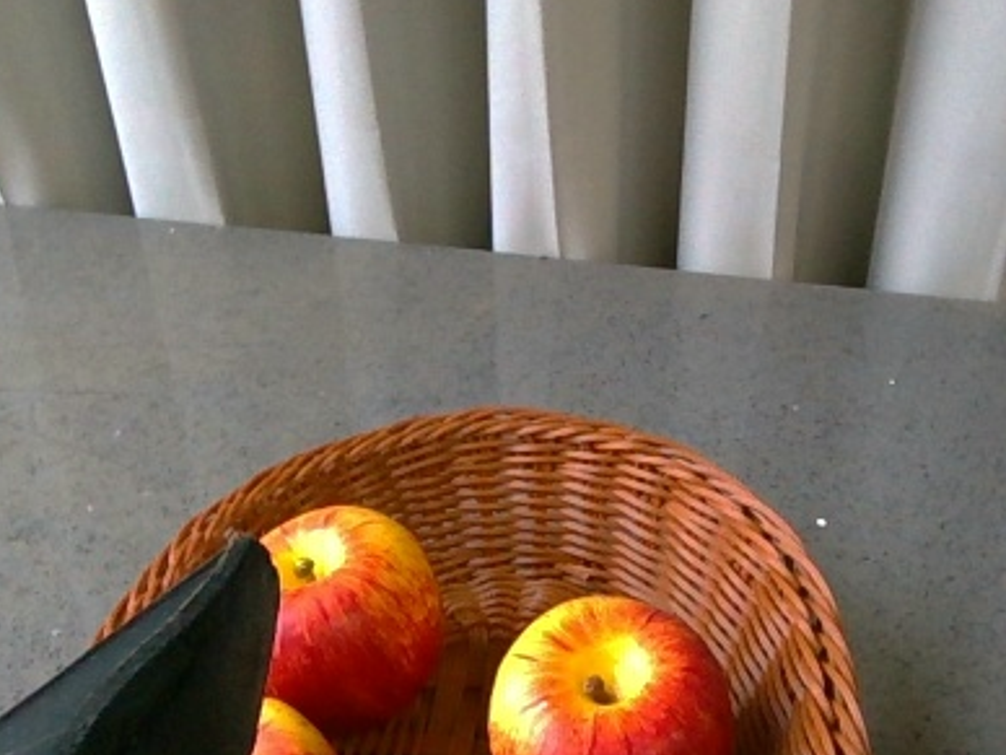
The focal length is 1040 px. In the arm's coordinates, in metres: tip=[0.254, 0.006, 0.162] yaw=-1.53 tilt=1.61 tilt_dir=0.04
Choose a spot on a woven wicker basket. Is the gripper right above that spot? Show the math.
Woven wicker basket: at (818, 629)
Where the gripper would land: below the picture
Offset right in the picture ≈ 0.067 m
Offset up in the picture ≈ 0.165 m
Picture right, in the arm's axes = (cos(yaw), sin(yaw)) = (cos(-1.53), sin(-1.53)) = (0.041, -0.999)
Picture up, in the arm's axes = (-sin(yaw), cos(yaw)) = (0.999, 0.041)
Move = offset right × picture right + offset up × picture up = 0.067 × (0.041, -0.999) + 0.165 × (0.999, 0.041) = (0.168, -0.060) m
Target = tip + move = (0.254, 0.006) + (0.168, -0.060) = (0.422, -0.054) m
Distance to move = √(0.168² + (-0.060)²) = 0.178 m
Lined up (within 0.02 m)? 0.178 ≥ 0.02, so no
